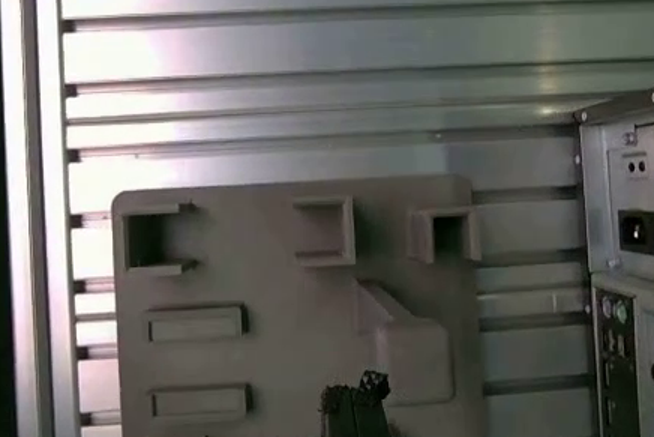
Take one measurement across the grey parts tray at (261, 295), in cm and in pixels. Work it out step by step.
Actual size ≈ 21.5 cm
Opposite edges: (119, 337), (475, 319)
Size in the image = √((475 − 119)² + (337 − 319)²) = 356 px
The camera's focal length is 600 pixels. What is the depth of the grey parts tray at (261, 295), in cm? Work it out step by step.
Distance = focal length × actual size / size in the image = 600 × 21.5 / 356 = 36.2 cm
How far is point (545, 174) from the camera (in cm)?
37.4
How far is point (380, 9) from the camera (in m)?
0.373
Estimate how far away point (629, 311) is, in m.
0.323
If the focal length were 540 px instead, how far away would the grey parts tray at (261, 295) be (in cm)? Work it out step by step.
Distance = focal length × actual size / size in the image = 540 × 21.5 / 356 = 32.6 cm
